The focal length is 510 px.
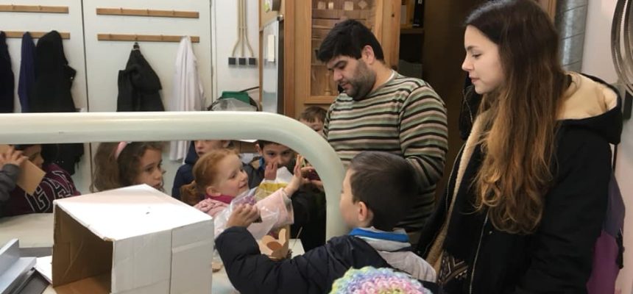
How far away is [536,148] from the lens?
107cm

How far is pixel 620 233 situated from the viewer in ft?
3.95

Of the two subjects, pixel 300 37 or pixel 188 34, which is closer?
pixel 300 37

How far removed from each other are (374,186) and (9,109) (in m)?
3.81

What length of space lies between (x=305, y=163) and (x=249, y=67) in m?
3.10

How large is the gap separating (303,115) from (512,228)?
1.59m

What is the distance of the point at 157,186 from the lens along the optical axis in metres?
1.72

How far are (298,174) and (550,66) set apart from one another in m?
0.62

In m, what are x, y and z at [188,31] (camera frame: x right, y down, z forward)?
(-1.08, -0.97, 4.27)

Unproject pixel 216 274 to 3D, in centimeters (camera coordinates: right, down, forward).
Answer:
(-23, 30, 118)

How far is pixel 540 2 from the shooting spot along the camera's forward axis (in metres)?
2.39

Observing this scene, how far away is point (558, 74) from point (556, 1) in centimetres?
135

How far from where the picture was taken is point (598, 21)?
204cm

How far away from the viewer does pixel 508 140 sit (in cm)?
110

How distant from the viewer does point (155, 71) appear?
167 inches

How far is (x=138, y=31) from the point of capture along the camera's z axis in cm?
418

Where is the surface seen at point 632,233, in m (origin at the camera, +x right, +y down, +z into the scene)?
(1.19, 0.33, 1.91)

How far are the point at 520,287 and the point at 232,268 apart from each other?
2.05 ft

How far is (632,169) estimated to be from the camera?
190cm

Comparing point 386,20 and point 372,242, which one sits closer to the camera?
point 372,242

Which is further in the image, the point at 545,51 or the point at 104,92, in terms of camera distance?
the point at 104,92

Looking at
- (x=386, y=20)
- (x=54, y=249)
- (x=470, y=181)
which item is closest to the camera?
(x=54, y=249)

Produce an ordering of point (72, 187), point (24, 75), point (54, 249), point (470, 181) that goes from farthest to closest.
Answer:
point (24, 75)
point (72, 187)
point (470, 181)
point (54, 249)
